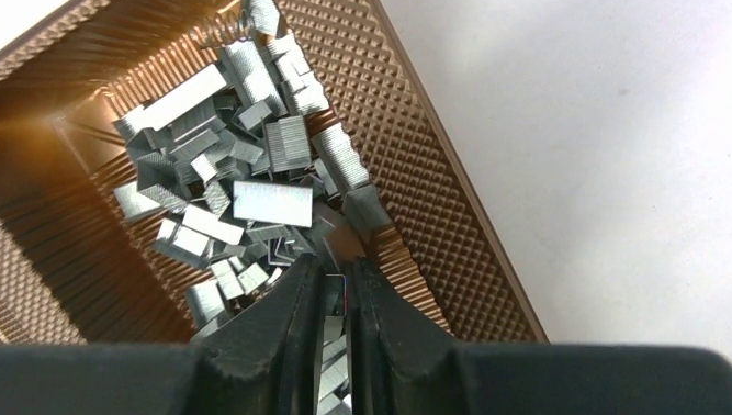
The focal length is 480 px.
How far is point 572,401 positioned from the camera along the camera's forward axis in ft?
0.10

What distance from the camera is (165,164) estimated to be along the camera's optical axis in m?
0.15

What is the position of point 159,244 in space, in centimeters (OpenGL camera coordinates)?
(-7.1, -1.3, -16.0)

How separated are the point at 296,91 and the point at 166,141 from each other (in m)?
0.04

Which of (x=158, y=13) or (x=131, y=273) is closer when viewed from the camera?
(x=158, y=13)

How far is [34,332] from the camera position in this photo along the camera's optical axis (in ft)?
0.43

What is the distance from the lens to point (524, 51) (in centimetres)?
14.8

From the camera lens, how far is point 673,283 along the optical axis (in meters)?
0.17

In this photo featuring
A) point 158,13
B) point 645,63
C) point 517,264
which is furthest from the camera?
point 517,264

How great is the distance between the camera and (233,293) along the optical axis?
162 millimetres

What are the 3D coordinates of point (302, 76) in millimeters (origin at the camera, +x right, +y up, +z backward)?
(-19, 40, -144)

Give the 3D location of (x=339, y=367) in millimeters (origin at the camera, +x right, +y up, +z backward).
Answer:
(-9, -56, -166)

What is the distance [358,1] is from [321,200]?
6.6 cm

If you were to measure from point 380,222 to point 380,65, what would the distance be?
6.0 cm

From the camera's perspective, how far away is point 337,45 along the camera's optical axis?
10.4 centimetres

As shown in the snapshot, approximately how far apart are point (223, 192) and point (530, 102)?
3.97 inches

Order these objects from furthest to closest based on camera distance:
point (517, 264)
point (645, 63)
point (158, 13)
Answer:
point (517, 264) → point (645, 63) → point (158, 13)

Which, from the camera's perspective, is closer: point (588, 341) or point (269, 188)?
point (269, 188)

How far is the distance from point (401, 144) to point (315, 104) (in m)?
0.05

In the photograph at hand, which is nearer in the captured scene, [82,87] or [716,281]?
[82,87]

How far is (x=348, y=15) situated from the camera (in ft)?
0.33

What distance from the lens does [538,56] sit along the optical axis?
0.485ft

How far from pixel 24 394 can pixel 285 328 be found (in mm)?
57
